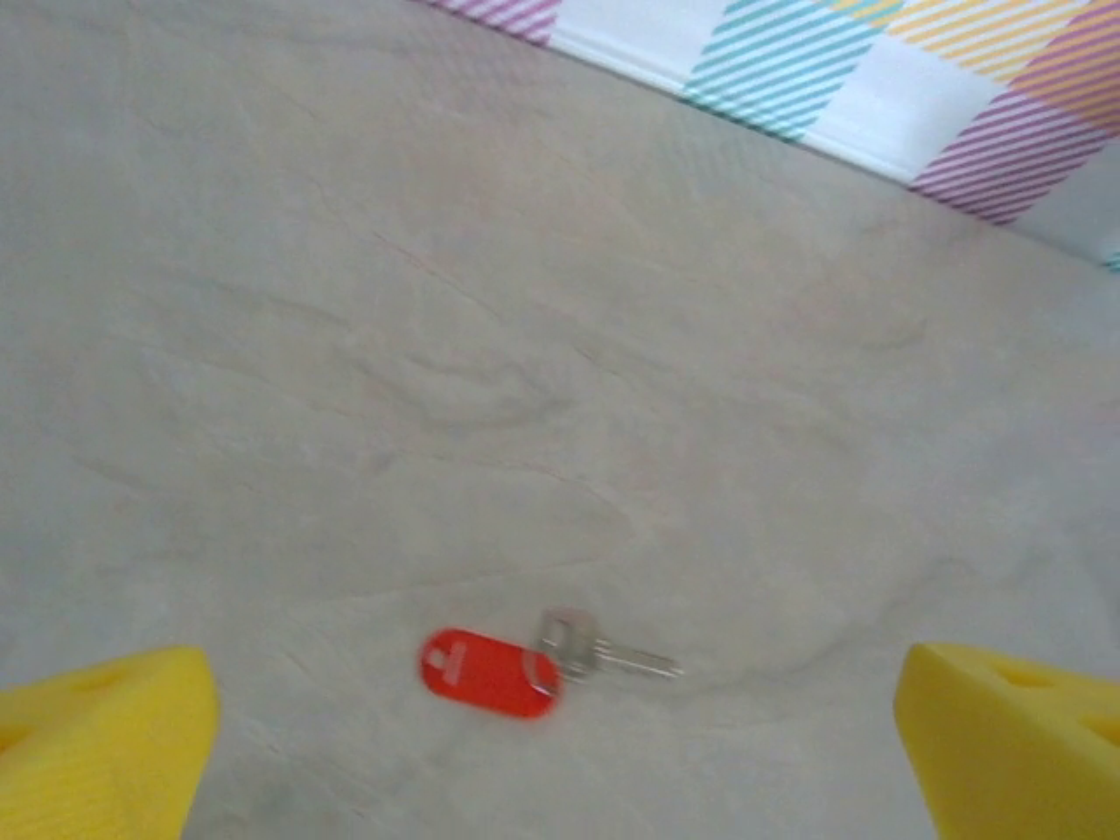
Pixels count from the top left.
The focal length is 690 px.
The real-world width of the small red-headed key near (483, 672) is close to 0.9 inches.
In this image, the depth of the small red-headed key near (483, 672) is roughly 8.9 inches.
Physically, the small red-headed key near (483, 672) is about 1.9 inches in length.
